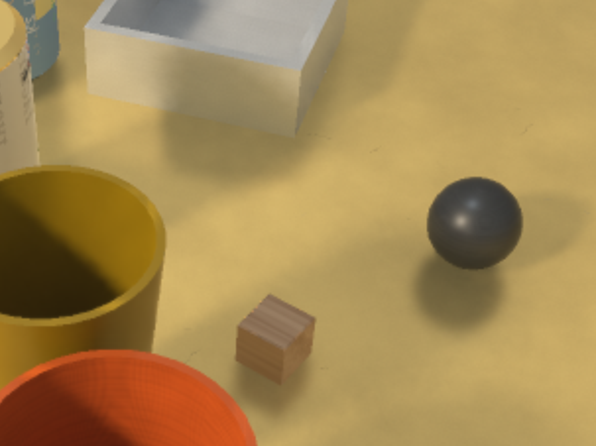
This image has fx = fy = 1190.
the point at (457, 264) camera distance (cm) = 52
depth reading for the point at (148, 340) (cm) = 38
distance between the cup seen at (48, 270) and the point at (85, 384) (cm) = 7
